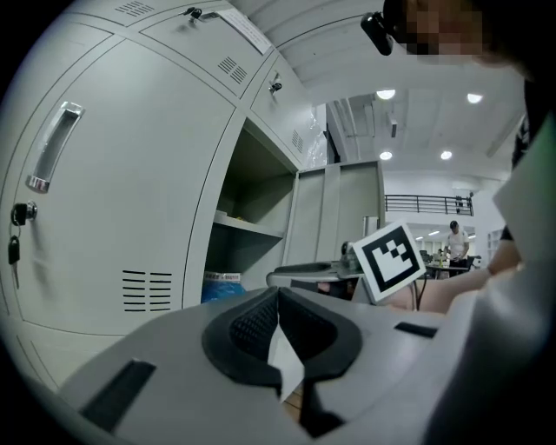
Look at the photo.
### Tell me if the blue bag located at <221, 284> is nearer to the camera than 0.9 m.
yes

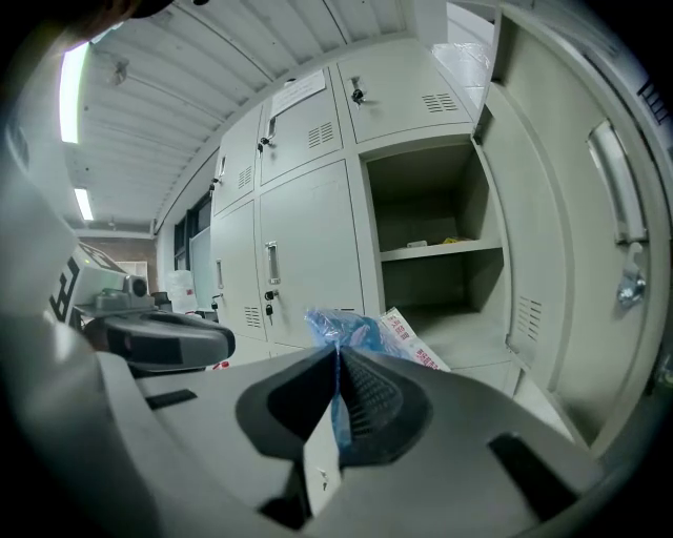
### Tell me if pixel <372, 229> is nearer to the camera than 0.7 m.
yes

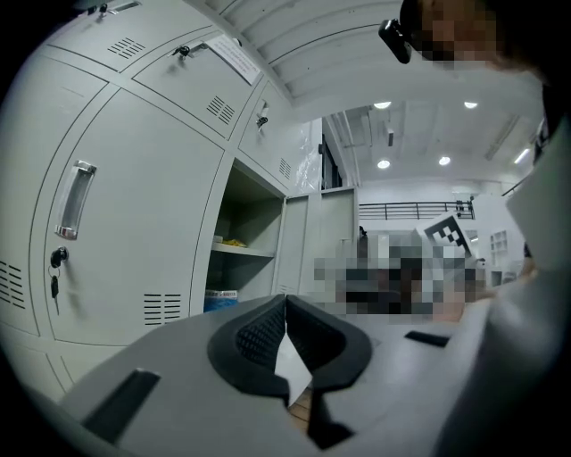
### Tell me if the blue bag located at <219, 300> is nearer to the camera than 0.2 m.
no

